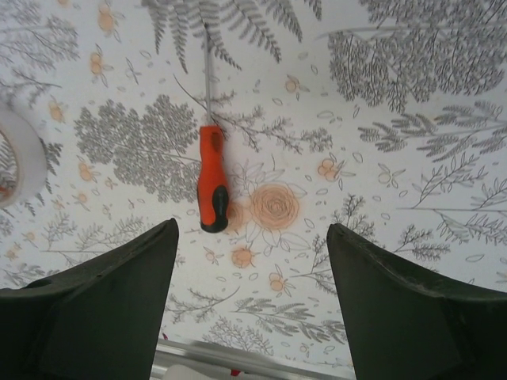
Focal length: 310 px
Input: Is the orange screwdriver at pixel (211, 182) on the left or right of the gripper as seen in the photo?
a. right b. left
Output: b
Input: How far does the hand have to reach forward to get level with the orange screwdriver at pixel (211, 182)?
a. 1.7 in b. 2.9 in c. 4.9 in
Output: b
